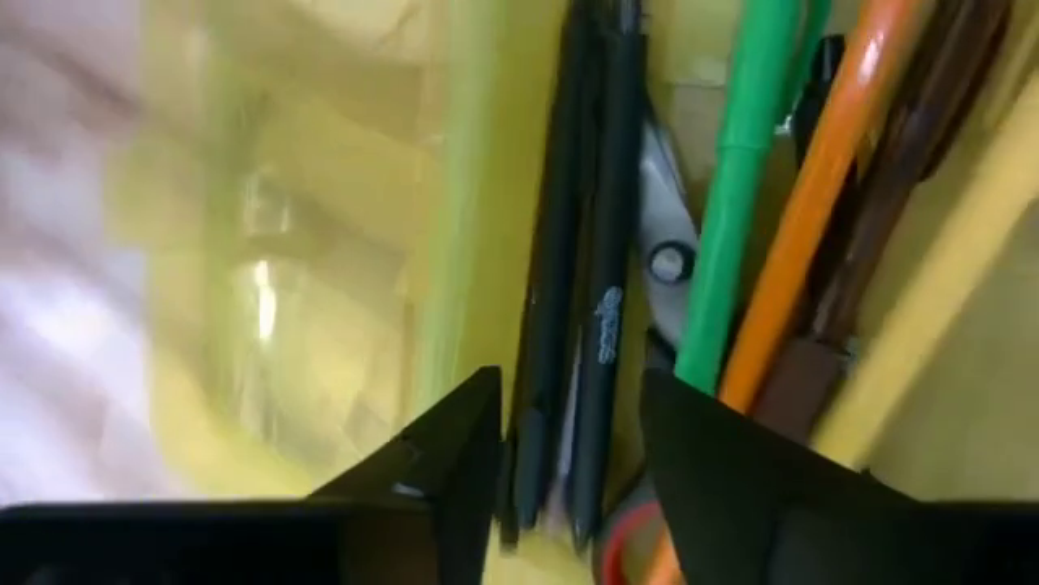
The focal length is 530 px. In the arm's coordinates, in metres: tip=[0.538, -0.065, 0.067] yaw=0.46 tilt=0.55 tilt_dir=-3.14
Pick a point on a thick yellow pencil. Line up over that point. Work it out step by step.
Thick yellow pencil: pixel (1000, 194)
Going straight down, the gripper lands at: (614, 363)
Offset right in the picture ≈ 0.073 m
Offset up in the picture ≈ 0.040 m
Picture right, in the arm's axes = (cos(yaw), sin(yaw)) = (cos(0.46), sin(0.46)) = (0.896, 0.444)
Picture up, in the arm's axes = (-sin(yaw), cos(yaw)) = (-0.444, 0.896)
Move = offset right * picture right + offset up * picture up = 0.073 * (0.896, 0.444) + 0.040 * (-0.444, 0.896) = (0.048, 0.068) m
Target = tip + move = (0.538, -0.065) + (0.048, 0.068) = (0.586, 0.003) m
Distance to move = sqrt(0.048^2 + 0.068^2) = 0.083 m
Lined up to begin with (within 0.02 m)? 0.083 >= 0.02, so no
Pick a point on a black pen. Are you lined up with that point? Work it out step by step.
Black pen: pixel (614, 203)
Going straight down, the gripper lands at: (614, 363)
Offset right in the picture ≈ 0.001 m
Offset up in the picture ≈ 0.040 m
Picture right, in the arm's axes = (cos(yaw), sin(yaw)) = (cos(0.46), sin(0.46)) = (0.896, 0.444)
Picture up, in the arm's axes = (-sin(yaw), cos(yaw)) = (-0.444, 0.896)
Move = offset right * picture right + offset up * picture up = 0.001 * (0.896, 0.444) + 0.040 * (-0.444, 0.896) = (-0.017, 0.036) m
Target = tip + move = (0.538, -0.065) + (-0.017, 0.036) = (0.521, -0.029) m
Distance to move = sqrt((-0.017)^2 + 0.036^2) = 0.040 m
Lined up (within 0.02 m)? 0.040 >= 0.02, so no
